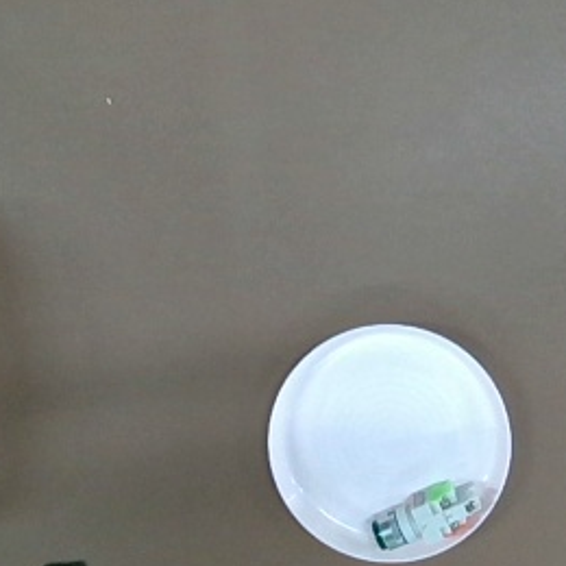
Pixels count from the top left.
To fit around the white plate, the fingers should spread 7.3 inches.
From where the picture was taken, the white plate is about 25.6 inches away.
